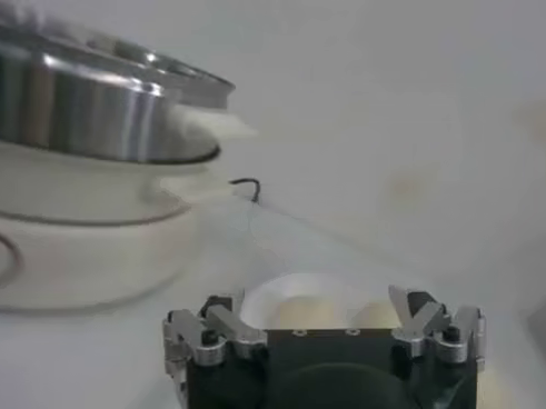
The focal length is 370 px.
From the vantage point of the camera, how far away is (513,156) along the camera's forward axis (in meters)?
0.56

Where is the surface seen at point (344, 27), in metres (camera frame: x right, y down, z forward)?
(0.122, -0.303, 0.621)

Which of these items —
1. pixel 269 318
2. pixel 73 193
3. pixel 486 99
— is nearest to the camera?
pixel 73 193

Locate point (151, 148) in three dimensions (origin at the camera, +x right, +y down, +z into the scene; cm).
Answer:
(-9.6, -4.5, 30.1)

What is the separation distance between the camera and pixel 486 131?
1.855 feet

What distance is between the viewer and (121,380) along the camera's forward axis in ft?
0.96

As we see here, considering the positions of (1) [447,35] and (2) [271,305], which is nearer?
(2) [271,305]

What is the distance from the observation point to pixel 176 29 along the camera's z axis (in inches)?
29.46

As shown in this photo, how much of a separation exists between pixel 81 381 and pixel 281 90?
0.56m

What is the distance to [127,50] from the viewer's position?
0.48 m

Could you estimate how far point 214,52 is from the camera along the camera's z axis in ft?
2.39

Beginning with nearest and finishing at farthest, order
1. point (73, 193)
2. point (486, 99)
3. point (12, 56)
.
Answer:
1. point (12, 56)
2. point (73, 193)
3. point (486, 99)

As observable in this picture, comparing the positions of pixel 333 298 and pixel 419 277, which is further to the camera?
pixel 419 277

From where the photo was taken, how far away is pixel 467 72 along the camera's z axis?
56.1 cm

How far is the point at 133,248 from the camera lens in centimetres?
33.9

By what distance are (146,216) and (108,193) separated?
0.04 m

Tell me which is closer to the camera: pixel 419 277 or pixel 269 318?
pixel 269 318

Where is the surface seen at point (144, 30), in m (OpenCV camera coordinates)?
(-0.262, -0.355, 0.772)

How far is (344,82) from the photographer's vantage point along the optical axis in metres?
0.64

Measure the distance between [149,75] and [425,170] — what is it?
484mm

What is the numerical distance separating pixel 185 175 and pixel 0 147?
0.435 ft

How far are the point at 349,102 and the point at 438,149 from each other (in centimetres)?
17.2

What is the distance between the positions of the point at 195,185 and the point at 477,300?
54.9cm
